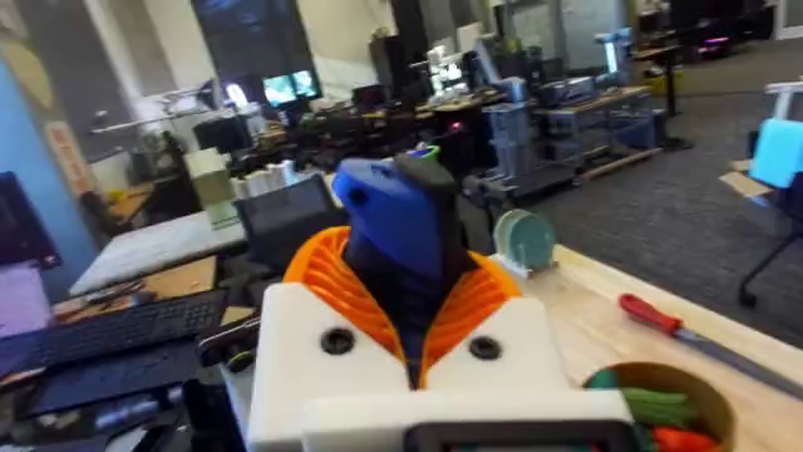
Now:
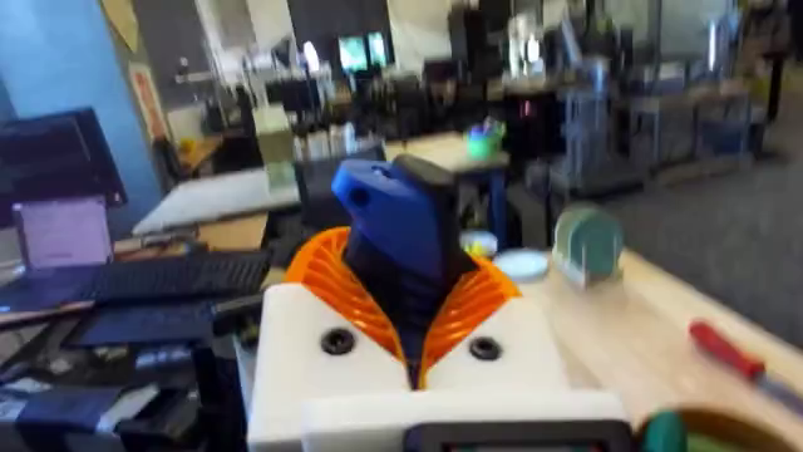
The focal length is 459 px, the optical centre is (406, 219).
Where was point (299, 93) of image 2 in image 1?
[229, 134]
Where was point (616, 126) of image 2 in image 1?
[539, 134]
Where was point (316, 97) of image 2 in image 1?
[248, 136]
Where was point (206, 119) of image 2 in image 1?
[132, 169]
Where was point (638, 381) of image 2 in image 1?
[582, 353]
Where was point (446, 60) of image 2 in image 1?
[373, 90]
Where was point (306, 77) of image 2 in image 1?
[235, 117]
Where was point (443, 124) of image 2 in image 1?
[379, 150]
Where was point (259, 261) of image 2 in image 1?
[215, 301]
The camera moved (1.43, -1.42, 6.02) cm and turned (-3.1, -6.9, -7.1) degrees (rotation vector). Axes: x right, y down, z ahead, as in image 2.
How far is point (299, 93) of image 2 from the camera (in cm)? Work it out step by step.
Match in image 1: (229, 134)
Lens distortion: small
Without the rotation = (229, 134) rotated by (3.1, 6.9, 7.1) degrees = (301, 94)
Disparity in x = 301 - 299 = 2 px, too small to triangulate
Depth ≈ 530.9 cm
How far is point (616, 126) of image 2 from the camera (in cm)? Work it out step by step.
Match in image 1: (539, 134)
Lens distortion: small
Without the rotation = (539, 134) rotated by (3.1, 6.9, 7.1) degrees = (615, 125)
Disparity in x = 615 - 616 = -1 px, too small to triangulate
Depth ≈ 470.2 cm
